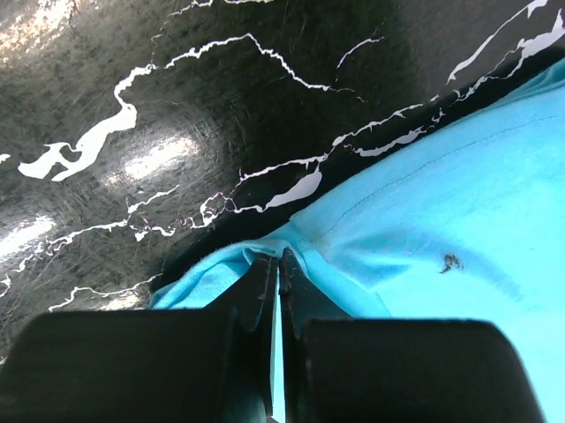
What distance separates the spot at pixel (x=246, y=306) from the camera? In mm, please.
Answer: Somewhere near 85 mm.
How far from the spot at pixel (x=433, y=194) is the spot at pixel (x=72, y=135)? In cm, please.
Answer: Roughly 13.8 cm.
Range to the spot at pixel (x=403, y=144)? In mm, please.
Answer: 135 mm, roughly.
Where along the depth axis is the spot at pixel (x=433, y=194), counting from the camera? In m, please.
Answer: It's about 0.137 m away.
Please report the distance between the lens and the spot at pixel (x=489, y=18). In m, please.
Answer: Estimated at 0.113 m.
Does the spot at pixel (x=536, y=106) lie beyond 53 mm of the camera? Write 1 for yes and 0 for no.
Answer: 1
